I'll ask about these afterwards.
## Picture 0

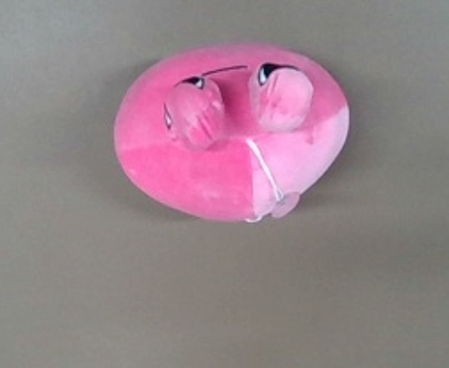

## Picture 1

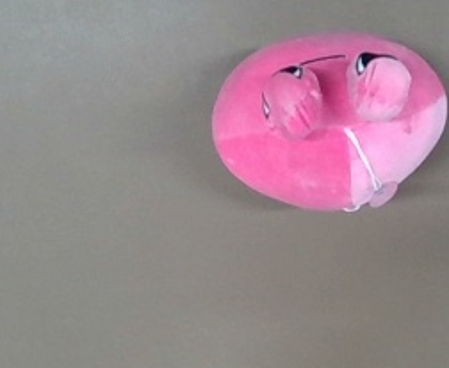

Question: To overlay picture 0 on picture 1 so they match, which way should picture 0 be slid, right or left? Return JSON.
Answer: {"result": "right"}

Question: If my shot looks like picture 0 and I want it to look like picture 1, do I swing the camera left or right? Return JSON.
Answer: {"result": "left"}

